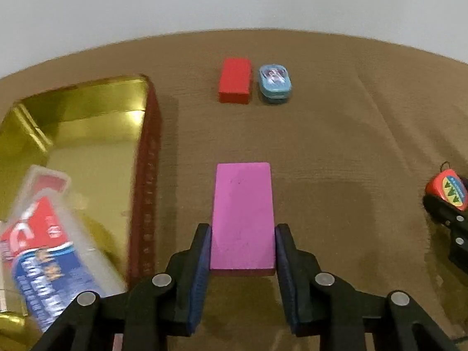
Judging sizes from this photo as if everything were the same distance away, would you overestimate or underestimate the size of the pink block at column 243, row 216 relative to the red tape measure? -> Overestimate.
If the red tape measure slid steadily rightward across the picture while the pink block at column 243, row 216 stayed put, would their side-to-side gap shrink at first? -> No.
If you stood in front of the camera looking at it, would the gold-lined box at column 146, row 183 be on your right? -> Yes.
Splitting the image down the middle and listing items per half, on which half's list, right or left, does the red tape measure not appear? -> Left.
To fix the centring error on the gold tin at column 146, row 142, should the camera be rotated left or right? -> Left.
